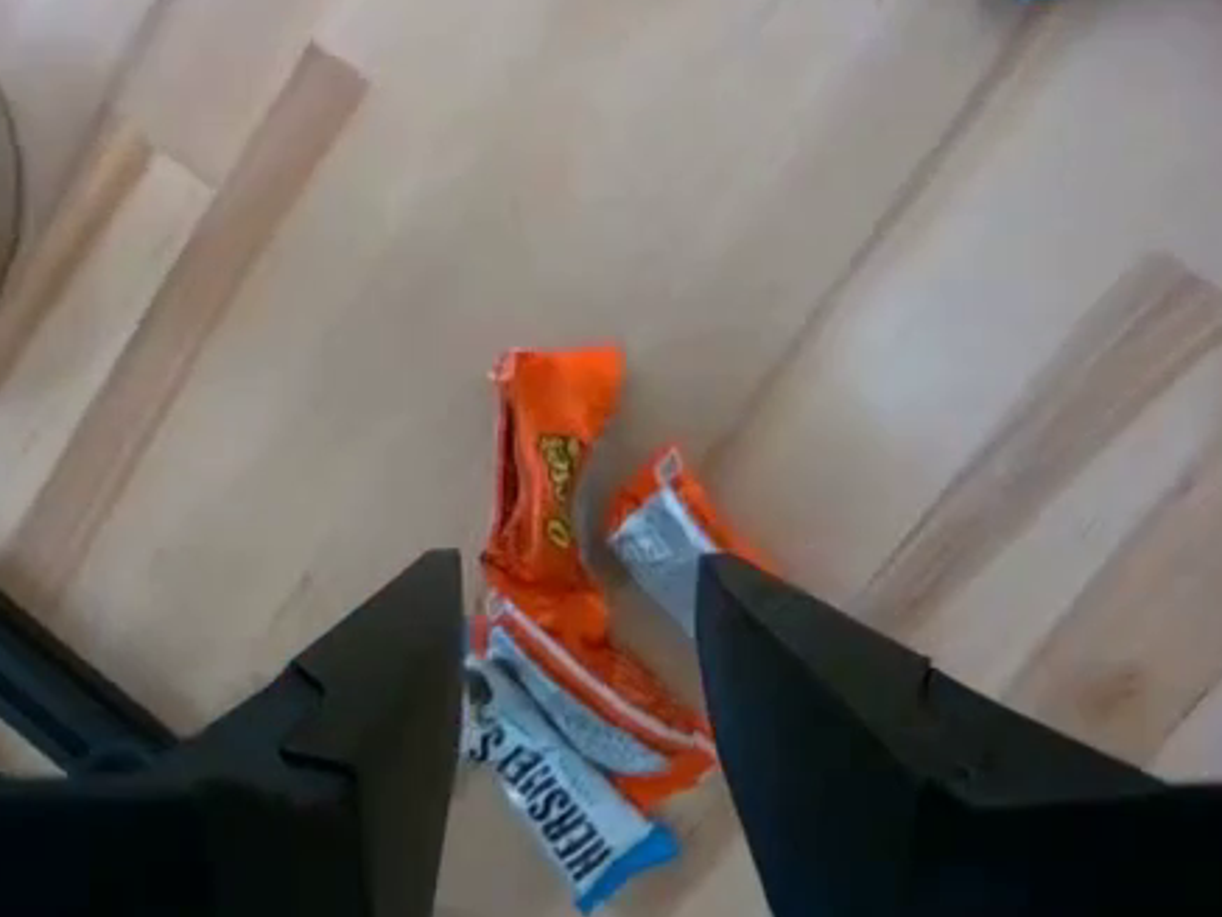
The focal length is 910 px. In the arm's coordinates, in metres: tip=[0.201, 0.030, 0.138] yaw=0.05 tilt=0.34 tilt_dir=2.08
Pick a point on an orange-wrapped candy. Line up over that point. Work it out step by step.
Orange-wrapped candy: at (552, 454)
Going straight down, the gripper lands at: (621, 479)
Offset right in the image ≈ -0.018 m
Offset up in the image ≈ 0.008 m
Image right, in the arm's axes = (cos(yaw), sin(yaw)) = (cos(0.05), sin(0.05)) = (0.999, 0.050)
Image up, in the arm's axes = (-sin(yaw), cos(yaw)) = (-0.050, 0.999)
Move = offset right × image right + offset up × image up = -0.018 × (0.999, 0.050) + 0.008 × (-0.050, 0.999) = (-0.018, 0.007) m
Target = tip + move = (0.201, 0.030) + (-0.018, 0.007) = (0.183, 0.037) m
Length of the move = √((-0.018)² + 0.007²) = 0.019 m
Lined up before moving (within 0.02 m)? 0.019 < 0.02, so yes
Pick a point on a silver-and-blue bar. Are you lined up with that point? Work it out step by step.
Silver-and-blue bar: at (560, 759)
Going straight down, the gripper lands at: (621, 479)
Offset right in the image ≈ -0.017 m
Offset up in the image ≈ -0.077 m
Image right, in the arm's axes = (cos(yaw), sin(yaw)) = (cos(0.05), sin(0.05)) = (0.999, 0.050)
Image up, in the arm's axes = (-sin(yaw), cos(yaw)) = (-0.050, 0.999)
Move = offset right × image right + offset up × image up = -0.017 × (0.999, 0.050) + (-0.077) × (-0.050, 0.999) = (-0.013, -0.078) m
Target = tip + move = (0.201, 0.030) + (-0.013, -0.078) = (0.188, -0.048) m
Length of the move = √((-0.013)² + (-0.078)²) = 0.079 m
Lined up (within 0.02 m)? 0.079 ≥ 0.02, so no
